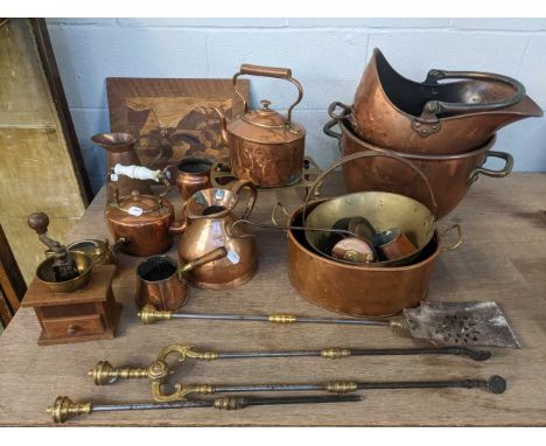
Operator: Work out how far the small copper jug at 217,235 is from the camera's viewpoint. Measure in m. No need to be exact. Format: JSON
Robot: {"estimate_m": 1.2}
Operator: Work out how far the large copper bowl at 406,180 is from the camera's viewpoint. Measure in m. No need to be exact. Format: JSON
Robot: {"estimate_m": 1.3}
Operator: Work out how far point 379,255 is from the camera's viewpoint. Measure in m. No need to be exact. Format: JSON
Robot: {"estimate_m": 1.2}
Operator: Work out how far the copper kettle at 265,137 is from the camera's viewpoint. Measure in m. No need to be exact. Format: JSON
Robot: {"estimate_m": 1.4}
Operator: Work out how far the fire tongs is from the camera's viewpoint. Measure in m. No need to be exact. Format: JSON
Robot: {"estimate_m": 1.0}
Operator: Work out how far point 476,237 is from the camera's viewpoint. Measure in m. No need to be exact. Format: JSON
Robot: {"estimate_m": 1.4}
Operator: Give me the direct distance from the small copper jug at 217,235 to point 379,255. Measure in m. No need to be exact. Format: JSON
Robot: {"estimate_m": 0.3}
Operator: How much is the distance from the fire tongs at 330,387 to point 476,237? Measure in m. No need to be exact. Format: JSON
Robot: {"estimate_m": 0.6}
